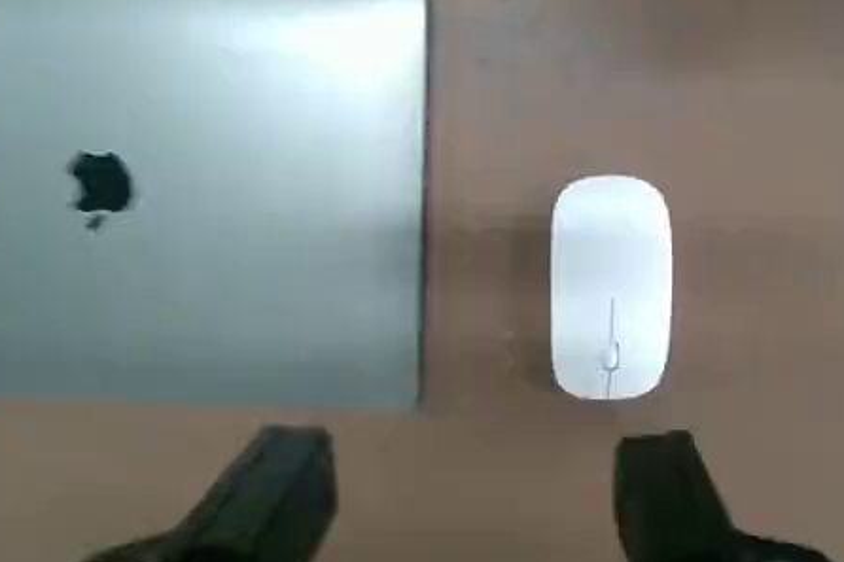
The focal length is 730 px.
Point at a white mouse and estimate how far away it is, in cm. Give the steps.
Pixel: (610, 239)
Edges: (611, 176), (611, 398)
Size in pixels = 398 - 176 = 222 px
Real size ≈ 11.0 cm
Distance = focal length · real size / size in pixels = 730 · 11.0 / 222 = 36.2 cm
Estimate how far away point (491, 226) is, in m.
0.363
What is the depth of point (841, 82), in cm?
35.8
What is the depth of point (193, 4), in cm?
34.0
